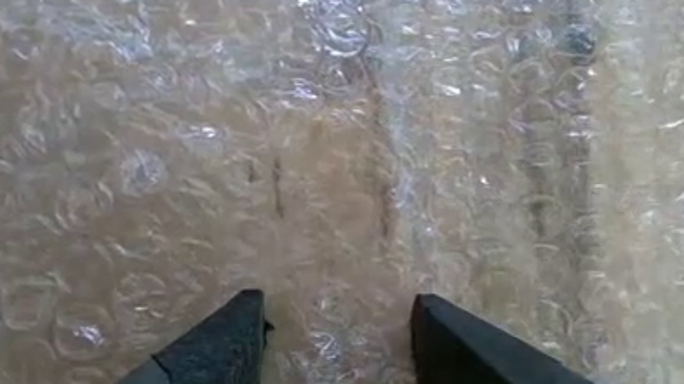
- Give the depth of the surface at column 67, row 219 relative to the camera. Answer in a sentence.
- The distance between the lens and the surface at column 67, row 219 is 10.8 cm.
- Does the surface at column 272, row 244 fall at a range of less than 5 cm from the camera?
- No
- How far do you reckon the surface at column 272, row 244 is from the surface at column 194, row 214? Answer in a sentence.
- The estimated distance from the surface at column 194, row 214 to the surface at column 272, row 244 is 1.7 cm.
